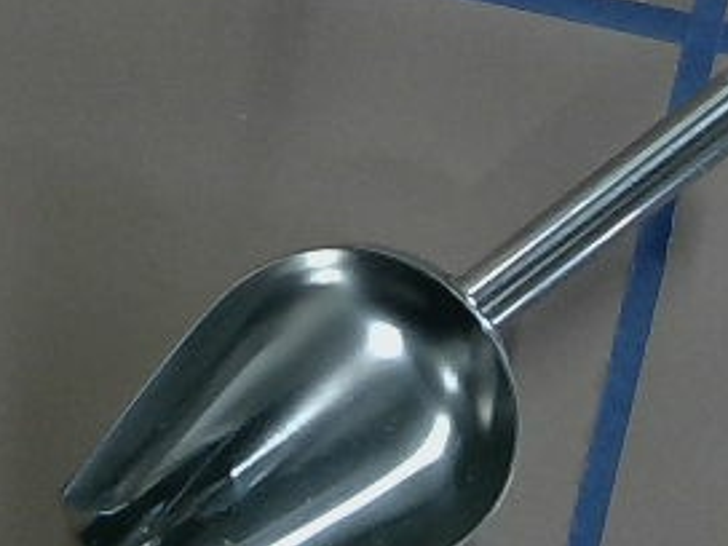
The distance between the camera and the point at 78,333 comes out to 39.3 cm.
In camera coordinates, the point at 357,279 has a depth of 35.1 cm.
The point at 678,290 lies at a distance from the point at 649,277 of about 1.0 cm.
